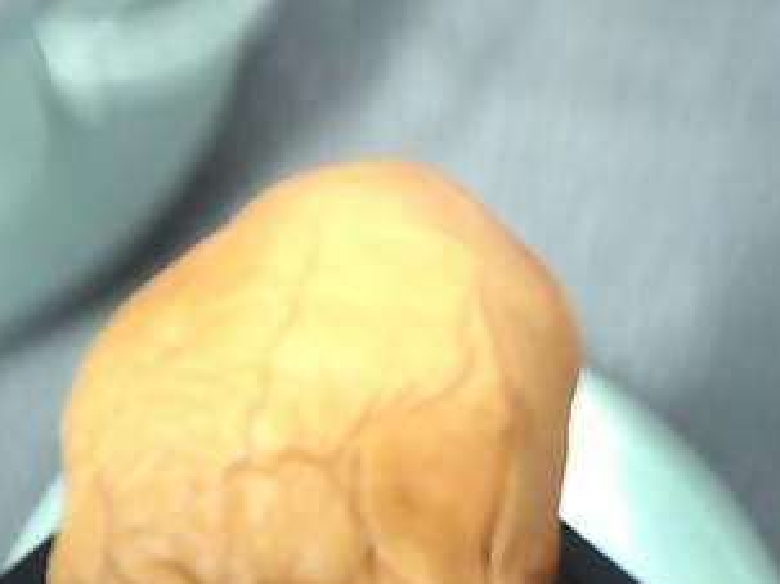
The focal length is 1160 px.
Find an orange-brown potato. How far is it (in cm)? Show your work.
Location: (305, 562)
Edges: (65, 523), (553, 550)
Apparent size = sqrt((553 - 65)^2 + (550 - 523)^2) = 489 px
Real size ≈ 4.3 cm
Distance from the camera = focal length * real size / apparent size = 1160 * 4.3 / 489 = 10.2 cm
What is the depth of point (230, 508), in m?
0.094
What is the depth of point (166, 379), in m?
0.100
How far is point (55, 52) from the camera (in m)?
0.251
